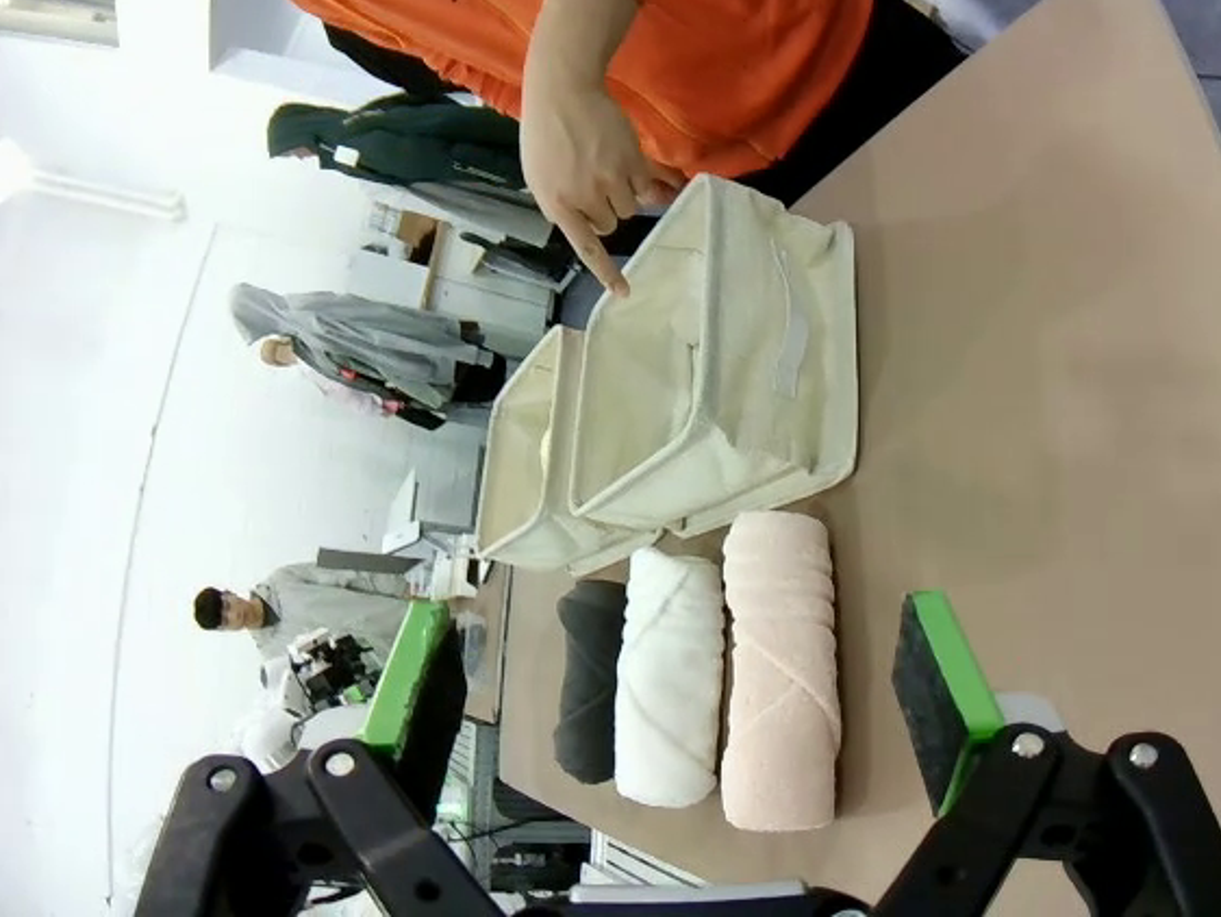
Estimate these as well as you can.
camera to the pink towel at column 781, row 592 distance pls
Measure in mm. Tell me briefly.

Depth: 512 millimeters.

Would the pink towel at column 781, row 592 go between two walls 200 millimeters apart?

Yes

Distance of the white towel at column 674, row 622 from the lens, in mm? Tell me briefly.

That's 629 millimeters.

